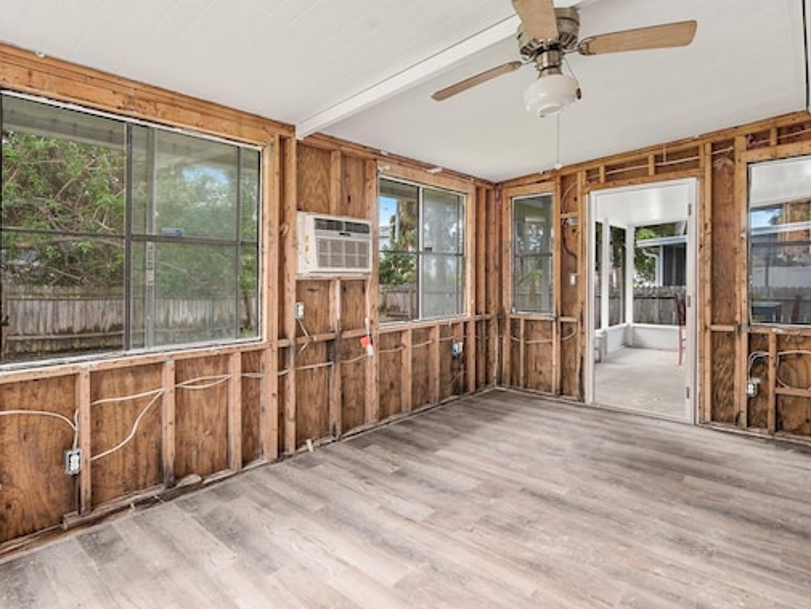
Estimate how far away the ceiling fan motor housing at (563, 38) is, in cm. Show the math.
Endpoints: (517, 32), (579, 31)
Real size ≈ 28.7 cm
Apparent size = √((579 − 517)² + (32 − 31)²) = 62 px
Focal length ≈ 450 px
Depth = focal length × real size ÷ apparent size = 450 × 28.7 ÷ 62 = 208.3 cm
